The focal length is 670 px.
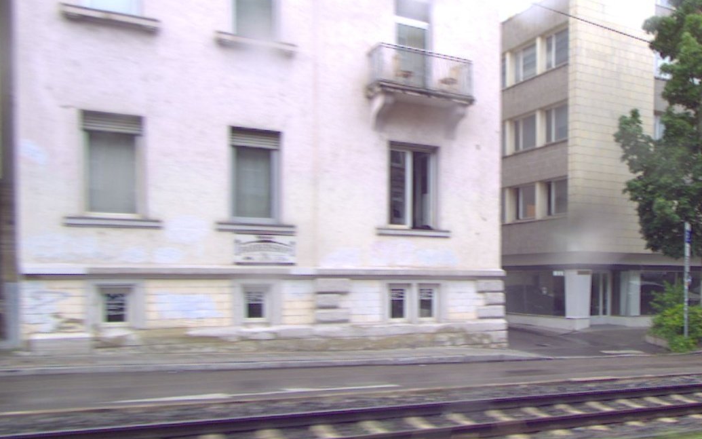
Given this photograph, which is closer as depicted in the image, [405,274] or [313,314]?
[313,314]

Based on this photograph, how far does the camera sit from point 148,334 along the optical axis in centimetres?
1574

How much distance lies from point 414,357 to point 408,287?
8.83ft

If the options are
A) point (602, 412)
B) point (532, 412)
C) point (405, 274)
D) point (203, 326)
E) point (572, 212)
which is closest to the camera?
point (602, 412)

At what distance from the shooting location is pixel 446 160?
62.3 feet

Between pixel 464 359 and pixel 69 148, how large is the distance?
32.1 ft

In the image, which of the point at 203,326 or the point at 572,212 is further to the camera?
the point at 572,212

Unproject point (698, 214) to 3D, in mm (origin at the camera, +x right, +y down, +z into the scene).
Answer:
(12299, -253, 22354)

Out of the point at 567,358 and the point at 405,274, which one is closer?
the point at 567,358

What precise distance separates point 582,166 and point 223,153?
572 inches

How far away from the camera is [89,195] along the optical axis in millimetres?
16055

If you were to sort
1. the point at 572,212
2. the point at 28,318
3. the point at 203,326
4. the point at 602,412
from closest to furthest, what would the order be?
the point at 602,412
the point at 28,318
the point at 203,326
the point at 572,212

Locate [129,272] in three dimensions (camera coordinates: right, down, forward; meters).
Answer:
(-4.86, 1.19, 15.86)

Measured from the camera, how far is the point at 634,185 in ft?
72.1

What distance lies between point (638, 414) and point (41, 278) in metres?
12.4

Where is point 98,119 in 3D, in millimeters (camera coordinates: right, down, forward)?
(-5445, -2024, 16071)

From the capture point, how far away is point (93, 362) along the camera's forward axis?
13777 millimetres

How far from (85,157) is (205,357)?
5.15m

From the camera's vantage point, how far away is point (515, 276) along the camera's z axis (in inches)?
1242

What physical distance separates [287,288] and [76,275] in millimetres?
4600

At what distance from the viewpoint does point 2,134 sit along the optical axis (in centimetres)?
1881

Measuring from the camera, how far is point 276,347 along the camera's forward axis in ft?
52.9

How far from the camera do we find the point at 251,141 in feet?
56.8
